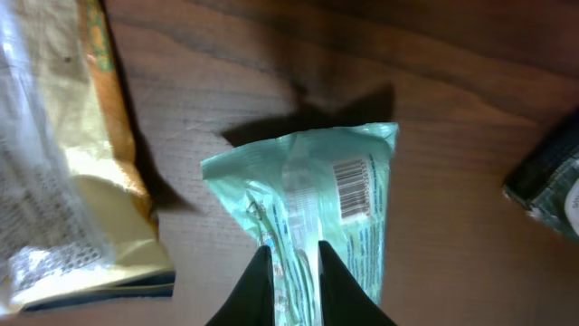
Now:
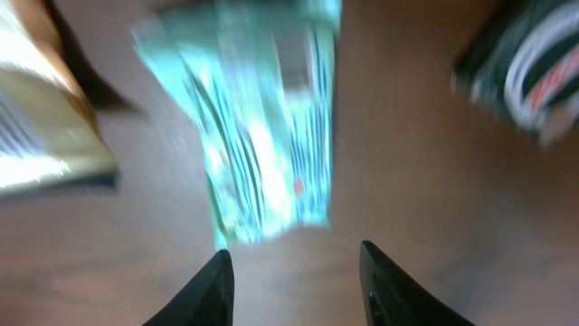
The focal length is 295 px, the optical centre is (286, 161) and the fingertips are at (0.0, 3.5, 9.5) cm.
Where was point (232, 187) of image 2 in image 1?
[285, 300]
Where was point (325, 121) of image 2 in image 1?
[380, 236]
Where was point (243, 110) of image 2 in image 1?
[302, 234]
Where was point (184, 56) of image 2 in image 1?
[247, 186]
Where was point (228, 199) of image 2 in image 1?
[281, 311]
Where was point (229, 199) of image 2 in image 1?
[282, 311]
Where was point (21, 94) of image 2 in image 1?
[98, 205]
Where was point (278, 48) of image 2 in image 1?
[338, 181]
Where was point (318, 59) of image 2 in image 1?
[376, 186]
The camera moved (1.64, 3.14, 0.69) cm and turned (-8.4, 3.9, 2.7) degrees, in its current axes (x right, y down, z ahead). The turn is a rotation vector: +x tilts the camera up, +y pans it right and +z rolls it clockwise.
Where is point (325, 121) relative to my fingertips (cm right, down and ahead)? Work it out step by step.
Same point in image 1: (380, 236)
Lens distortion: small
Without the rotation = (380, 236) rotated by (8.4, -3.9, -2.7) degrees = (359, 187)
Disparity in y = 187 - 121 = 66 px
Pixels from centre = 187 - 161 = 26 px
Depth = (focal length * move down - pixels from centre * move ahead) / disparity = (295 * 3.14 - 26 * 0.69) / 66 = (926.3 - 17.94) / 66 = 908.36 / 66 = 13.8 cm
Right of the camera = (x - centre x) * depth / focal length = (325 - 286) * 13.8 / 295 = 1.8 cm
Down from the camera = (y - centre y) * depth / focal length = (121 - 161) * 13.8 / 295 = -1.9 cm
Offset = (right, down, depth) - fingertips = (1.8, -1.9, 13.8) - (0.0, 3.5, 9.5) = (1.8, -5.4, 4.3) cm
Is that point where the fingertips would close? no
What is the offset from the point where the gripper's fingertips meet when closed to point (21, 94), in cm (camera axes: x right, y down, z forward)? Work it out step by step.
Same point in image 1: (98, 205)
Lens distortion: small
Without the rotation = (98, 205) rotated by (8.4, -3.9, -2.7) degrees = (73, 172)
Disparity in y = 172 - 94 = 78 px
Pixels from centre = 172 - 161 = 11 px
Depth = (focal length * move down - pixels from centre * move ahead) / disparity = (295 * 3.14 - 11 * 0.69) / 78 = (926.3 - 7.59) / 78 = 918.71 / 78 = 11.8 cm
Right of the camera: about -10.8 cm
Down from the camera: about -2.7 cm
Offset = (right, down, depth) - fingertips = (-10.8, -2.7, 11.8) - (0.0, 3.5, 9.5) = (-10.8, -6.2, 2.3) cm
Is that point where the fingertips would close? no
